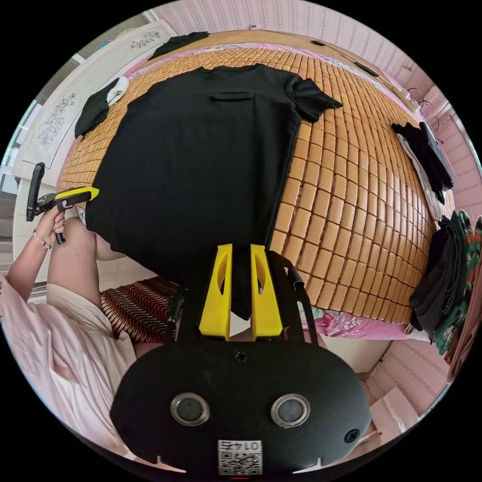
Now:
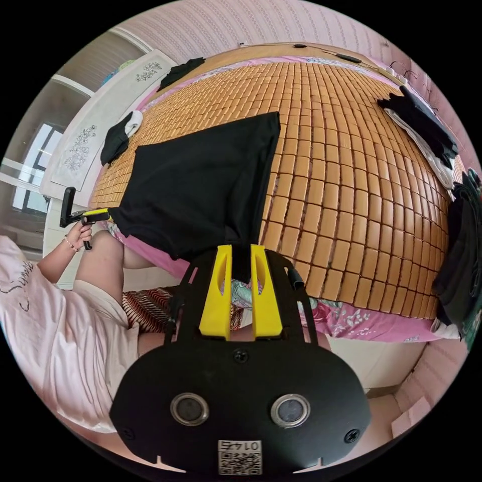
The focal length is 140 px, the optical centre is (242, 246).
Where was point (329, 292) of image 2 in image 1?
[334, 303]
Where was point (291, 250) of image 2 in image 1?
[308, 266]
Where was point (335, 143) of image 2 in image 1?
[354, 161]
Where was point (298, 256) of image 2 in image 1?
[314, 272]
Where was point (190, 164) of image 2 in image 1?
[192, 148]
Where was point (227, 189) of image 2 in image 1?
[246, 190]
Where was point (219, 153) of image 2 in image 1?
[234, 142]
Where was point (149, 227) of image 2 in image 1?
[135, 223]
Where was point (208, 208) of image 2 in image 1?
[220, 210]
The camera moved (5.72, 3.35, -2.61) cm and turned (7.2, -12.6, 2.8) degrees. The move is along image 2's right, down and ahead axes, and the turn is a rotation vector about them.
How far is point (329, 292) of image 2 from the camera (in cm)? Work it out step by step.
Same point in image 1: (334, 303)
Lens distortion: too large to triangulate
Depth ≈ 14.0 cm
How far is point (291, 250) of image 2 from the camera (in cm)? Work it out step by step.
Same point in image 1: (308, 266)
Lens distortion: too large to triangulate
Depth ≈ 16.1 cm
